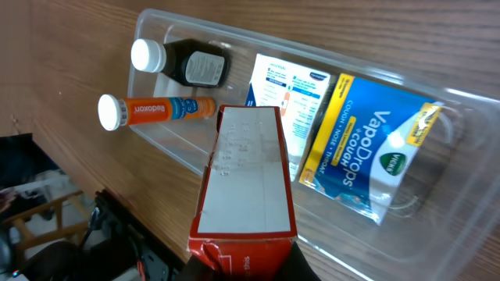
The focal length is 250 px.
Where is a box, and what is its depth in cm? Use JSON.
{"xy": [244, 229], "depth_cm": 7.0}
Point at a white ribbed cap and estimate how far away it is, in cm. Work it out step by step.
Position in the image: (148, 54)
Edge pixels: (131, 55), (166, 55)
Size in the image = 166 - 131 = 35 px
Real size ≈ 3.3 cm
Distance = focal length × real size / size in the image = 250 × 3.3 / 35 = 23.6 cm
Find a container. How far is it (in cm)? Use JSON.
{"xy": [417, 248], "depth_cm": 23.5}
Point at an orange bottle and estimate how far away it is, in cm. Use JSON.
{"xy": [127, 112], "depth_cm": 24.2}
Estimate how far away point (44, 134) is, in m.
0.680
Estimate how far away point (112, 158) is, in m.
0.504
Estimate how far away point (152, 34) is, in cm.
27.9
